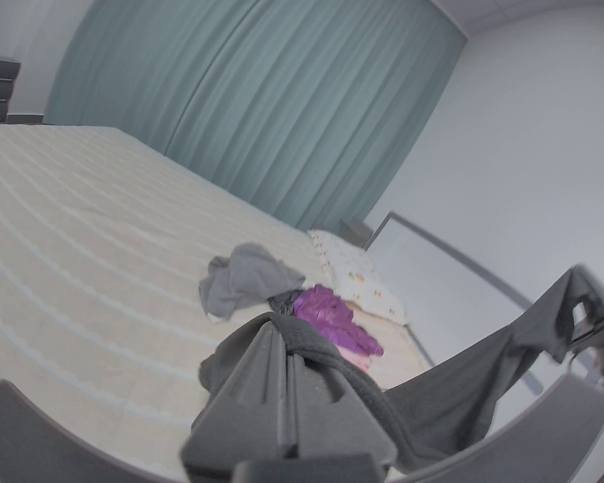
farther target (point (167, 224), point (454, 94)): Point (454, 94).
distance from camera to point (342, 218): 5.8ft.
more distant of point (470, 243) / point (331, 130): Point (331, 130).
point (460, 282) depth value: 2.6ft.
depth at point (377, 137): 4.9ft.
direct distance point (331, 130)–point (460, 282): 4.2ft.
